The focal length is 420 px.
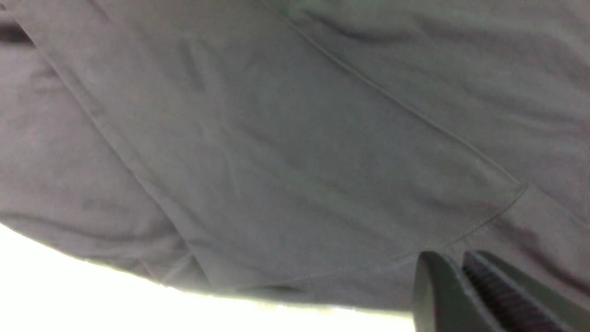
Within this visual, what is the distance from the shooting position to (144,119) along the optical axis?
33.2 centimetres

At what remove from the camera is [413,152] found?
0.319m

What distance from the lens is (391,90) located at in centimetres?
33.4

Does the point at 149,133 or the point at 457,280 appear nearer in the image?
the point at 457,280

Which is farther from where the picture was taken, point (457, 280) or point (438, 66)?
point (438, 66)

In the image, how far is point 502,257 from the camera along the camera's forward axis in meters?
0.294

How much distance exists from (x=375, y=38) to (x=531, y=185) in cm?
16.5

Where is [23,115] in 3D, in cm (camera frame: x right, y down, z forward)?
(-22.7, -4.8, 34.0)

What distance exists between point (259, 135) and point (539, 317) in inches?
10.37

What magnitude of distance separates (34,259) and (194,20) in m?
0.226

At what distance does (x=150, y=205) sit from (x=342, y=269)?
0.149 meters

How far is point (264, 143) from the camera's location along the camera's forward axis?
32.5 centimetres

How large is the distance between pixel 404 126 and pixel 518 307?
0.250 m

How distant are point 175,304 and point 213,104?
153 millimetres

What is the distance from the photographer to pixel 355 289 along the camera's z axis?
290 mm

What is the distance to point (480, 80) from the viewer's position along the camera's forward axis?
333mm

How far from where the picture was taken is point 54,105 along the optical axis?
13.42 inches

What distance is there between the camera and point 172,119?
33.2 centimetres

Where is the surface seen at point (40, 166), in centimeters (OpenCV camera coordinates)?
(-20.5, -0.6, 32.8)

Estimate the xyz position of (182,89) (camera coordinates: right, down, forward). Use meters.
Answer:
(-0.098, -0.068, 0.339)
